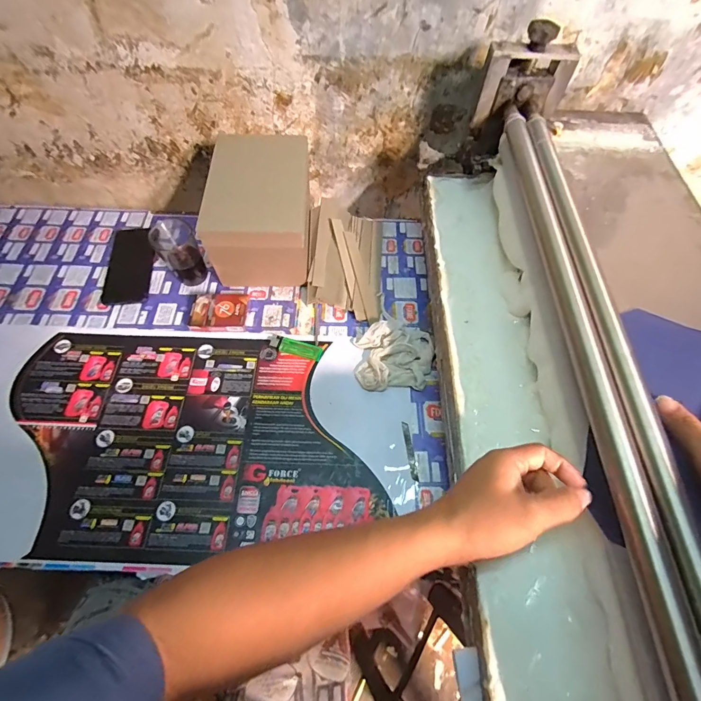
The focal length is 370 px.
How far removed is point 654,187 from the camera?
486 mm

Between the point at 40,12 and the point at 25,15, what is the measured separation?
0.107 feet

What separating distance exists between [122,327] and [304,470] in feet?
1.259

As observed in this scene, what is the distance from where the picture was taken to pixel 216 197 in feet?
1.773

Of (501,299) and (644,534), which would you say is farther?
(501,299)

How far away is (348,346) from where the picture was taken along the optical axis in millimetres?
578

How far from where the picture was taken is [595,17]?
0.540m

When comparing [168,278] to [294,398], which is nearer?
[294,398]

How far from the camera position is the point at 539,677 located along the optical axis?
12.30 inches

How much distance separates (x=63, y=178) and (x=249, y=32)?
1.634 ft

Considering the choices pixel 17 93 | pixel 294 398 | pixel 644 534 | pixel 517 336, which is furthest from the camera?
pixel 17 93

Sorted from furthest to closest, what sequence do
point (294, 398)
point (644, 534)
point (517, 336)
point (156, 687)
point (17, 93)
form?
point (17, 93) > point (294, 398) > point (517, 336) > point (644, 534) > point (156, 687)

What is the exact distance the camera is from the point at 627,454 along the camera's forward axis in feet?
0.956

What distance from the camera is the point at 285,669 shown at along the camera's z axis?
414 mm

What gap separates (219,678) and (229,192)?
0.562 meters

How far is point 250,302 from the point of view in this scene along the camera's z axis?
615 millimetres

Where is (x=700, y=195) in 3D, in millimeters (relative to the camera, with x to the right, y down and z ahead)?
(783, -347, 818)

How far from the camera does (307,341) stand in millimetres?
584

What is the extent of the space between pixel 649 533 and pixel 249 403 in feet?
1.501

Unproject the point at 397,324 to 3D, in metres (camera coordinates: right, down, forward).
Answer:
(0.075, -0.041, 0.584)

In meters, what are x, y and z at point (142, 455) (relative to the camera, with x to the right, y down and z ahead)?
(-0.284, 0.143, 0.500)

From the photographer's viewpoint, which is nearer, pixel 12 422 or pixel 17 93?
pixel 12 422

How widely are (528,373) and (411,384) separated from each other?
16.0 centimetres
